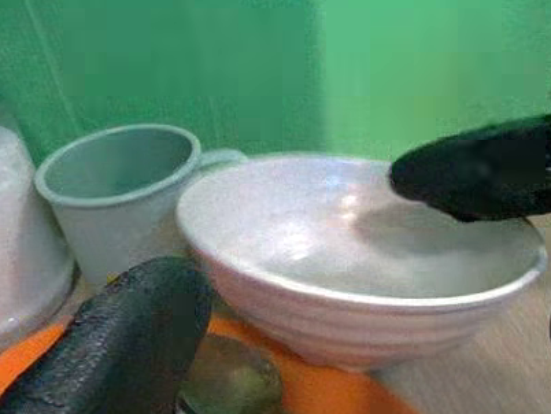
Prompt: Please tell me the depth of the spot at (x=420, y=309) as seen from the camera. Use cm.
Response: 17.2 centimetres

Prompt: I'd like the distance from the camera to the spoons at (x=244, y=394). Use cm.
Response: 24.9 centimetres

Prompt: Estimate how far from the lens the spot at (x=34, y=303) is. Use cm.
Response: 31.0 centimetres

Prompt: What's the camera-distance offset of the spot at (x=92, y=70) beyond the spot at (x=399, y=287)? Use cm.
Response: 6.4 centimetres

